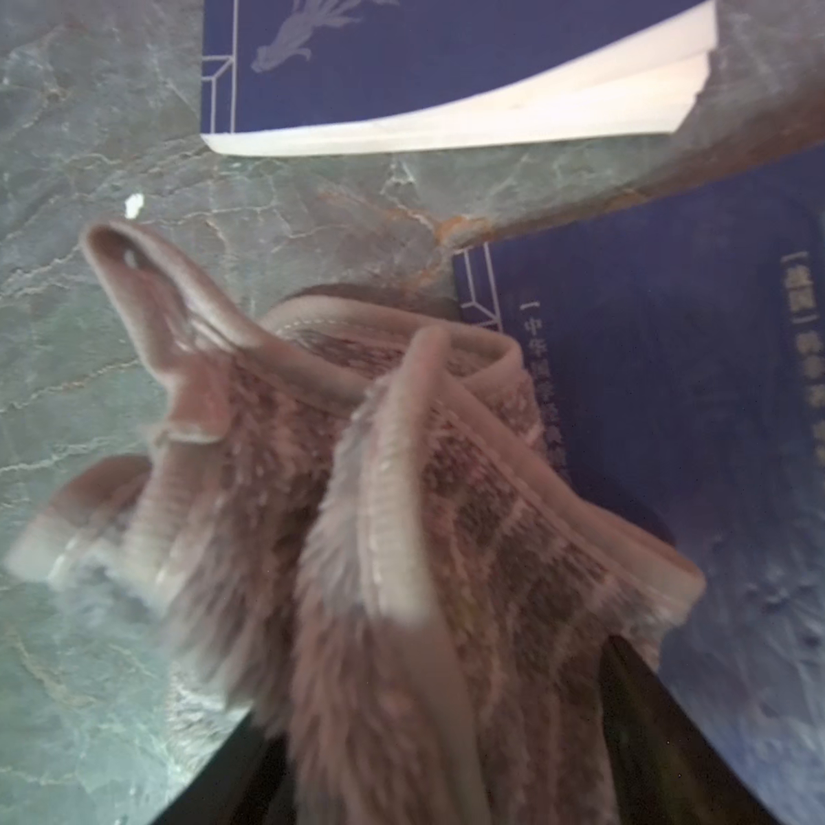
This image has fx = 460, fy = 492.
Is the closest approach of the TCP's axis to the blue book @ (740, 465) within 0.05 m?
Nope.
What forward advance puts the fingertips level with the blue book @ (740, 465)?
2.7 cm.
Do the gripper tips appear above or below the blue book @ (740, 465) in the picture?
Below.
